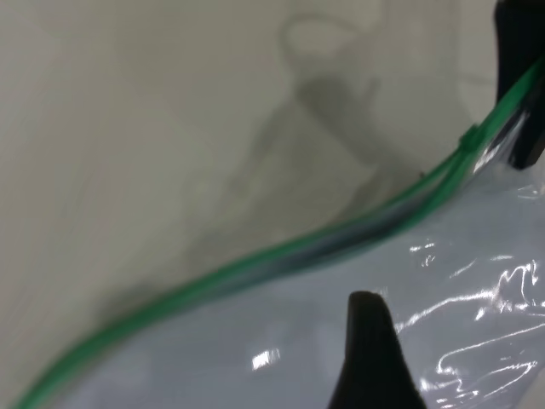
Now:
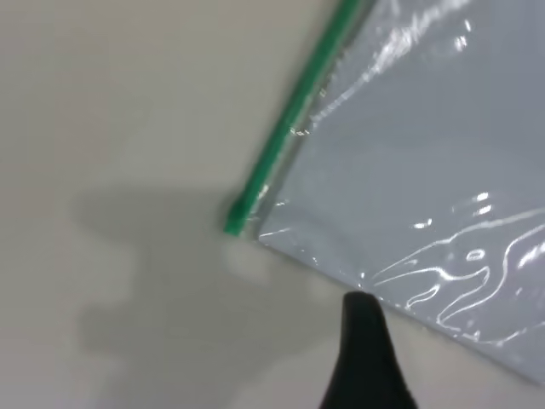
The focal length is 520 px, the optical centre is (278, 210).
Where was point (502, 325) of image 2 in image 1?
out of view
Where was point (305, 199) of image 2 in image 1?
out of view
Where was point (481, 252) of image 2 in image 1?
out of view
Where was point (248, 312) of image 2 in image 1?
out of view
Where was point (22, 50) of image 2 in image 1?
out of view
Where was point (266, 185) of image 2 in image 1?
out of view
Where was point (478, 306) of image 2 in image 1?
out of view
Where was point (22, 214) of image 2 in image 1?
out of view
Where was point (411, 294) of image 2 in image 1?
out of view
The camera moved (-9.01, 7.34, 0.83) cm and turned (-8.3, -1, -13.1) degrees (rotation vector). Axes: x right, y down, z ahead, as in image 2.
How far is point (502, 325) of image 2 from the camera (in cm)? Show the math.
In image 1: out of view, so can't triangulate
Estimated depth ≈ 34.5 cm
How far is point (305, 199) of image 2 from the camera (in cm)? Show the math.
In image 1: out of view, so can't triangulate
Estimated depth ≈ 32.0 cm
